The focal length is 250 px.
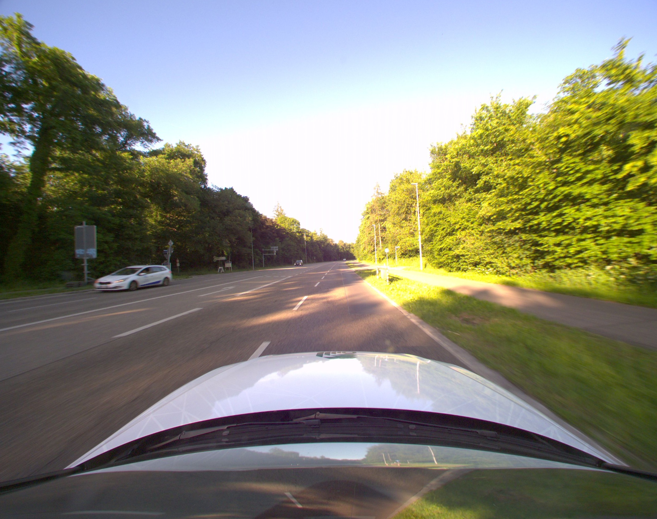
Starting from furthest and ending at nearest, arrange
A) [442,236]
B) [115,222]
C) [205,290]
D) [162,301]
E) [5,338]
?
[115,222], [442,236], [205,290], [162,301], [5,338]

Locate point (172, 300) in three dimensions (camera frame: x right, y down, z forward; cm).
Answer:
(-672, 175, 1026)

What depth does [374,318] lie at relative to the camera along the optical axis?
21.4 ft

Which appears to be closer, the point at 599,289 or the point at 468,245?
the point at 599,289

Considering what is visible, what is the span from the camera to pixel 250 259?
175 feet

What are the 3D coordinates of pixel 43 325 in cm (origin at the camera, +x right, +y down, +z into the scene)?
(-757, 174, 644)

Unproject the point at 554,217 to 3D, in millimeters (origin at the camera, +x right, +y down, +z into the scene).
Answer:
(8607, -1545, 9569)

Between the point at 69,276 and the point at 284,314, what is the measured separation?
2245cm

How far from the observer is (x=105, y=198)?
21123mm

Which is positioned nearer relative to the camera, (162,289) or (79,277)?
(162,289)

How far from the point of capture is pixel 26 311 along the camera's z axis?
28.4 feet

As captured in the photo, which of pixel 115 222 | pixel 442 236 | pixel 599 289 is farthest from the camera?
pixel 115 222

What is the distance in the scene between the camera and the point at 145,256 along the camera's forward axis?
999 inches

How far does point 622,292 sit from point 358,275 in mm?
18111

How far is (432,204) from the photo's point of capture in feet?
73.9

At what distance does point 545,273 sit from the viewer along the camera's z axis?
10.9 m

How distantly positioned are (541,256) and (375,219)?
59192mm

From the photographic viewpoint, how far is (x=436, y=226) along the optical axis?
21574mm

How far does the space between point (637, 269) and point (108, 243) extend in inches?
1258

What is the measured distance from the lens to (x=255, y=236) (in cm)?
5359

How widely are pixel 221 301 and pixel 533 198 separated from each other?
43.6ft

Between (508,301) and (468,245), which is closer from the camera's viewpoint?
(508,301)

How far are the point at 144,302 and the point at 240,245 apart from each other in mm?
37234
